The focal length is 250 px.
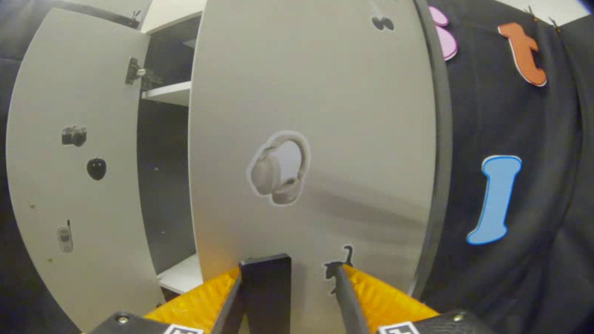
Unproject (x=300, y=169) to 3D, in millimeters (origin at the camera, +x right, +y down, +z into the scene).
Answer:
(2, 2, 153)

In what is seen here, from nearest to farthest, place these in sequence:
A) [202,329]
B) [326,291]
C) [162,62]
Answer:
[202,329] → [326,291] → [162,62]

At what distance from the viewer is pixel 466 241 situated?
0.548 m

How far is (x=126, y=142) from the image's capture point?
0.343 m

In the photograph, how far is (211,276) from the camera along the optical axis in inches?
4.90

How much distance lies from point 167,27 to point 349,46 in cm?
38.9

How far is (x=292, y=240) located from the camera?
152 millimetres

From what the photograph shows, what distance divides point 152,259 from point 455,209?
2.500 feet

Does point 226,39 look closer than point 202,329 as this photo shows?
No

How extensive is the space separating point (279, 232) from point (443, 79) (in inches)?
10.28

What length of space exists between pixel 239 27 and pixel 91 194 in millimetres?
353

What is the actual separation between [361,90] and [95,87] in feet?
1.260

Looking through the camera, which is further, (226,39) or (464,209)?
(464,209)

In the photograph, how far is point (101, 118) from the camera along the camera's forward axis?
0.283 meters

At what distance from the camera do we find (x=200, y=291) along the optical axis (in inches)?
4.18

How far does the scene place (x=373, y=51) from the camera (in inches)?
7.05

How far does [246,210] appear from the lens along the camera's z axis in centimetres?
13.6

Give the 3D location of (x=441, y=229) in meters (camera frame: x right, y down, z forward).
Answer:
(0.178, 0.086, 0.247)

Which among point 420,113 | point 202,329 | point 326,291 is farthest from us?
point 420,113

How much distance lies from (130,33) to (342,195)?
472mm

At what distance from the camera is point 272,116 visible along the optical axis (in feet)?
0.462

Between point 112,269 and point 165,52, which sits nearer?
point 112,269

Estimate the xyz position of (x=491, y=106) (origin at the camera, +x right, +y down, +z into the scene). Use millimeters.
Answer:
(527, -188, 470)
